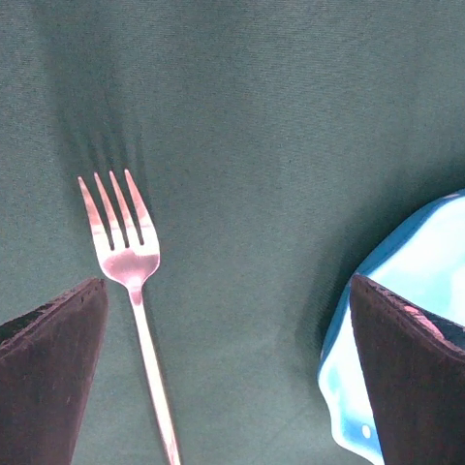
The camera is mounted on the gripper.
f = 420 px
[request] With respect to the gripper, is the fork @ column 130, row 262 located on the left or on the right?
[reply] left
[request] How deep is the fork @ column 130, row 262 relative to the fingertips, in the gripper's pointing direction? I need it in m.
[reply] 0.028
